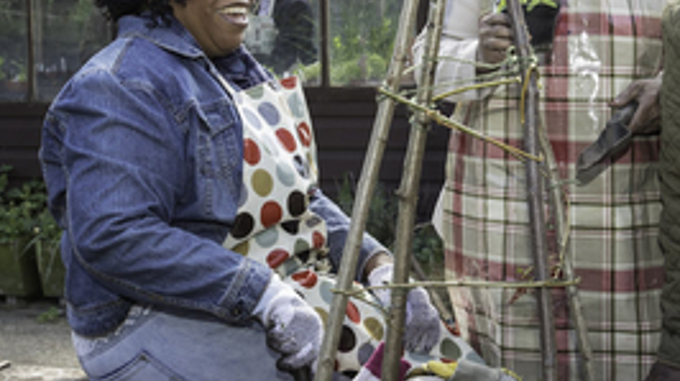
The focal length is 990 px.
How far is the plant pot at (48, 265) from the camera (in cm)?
620.7
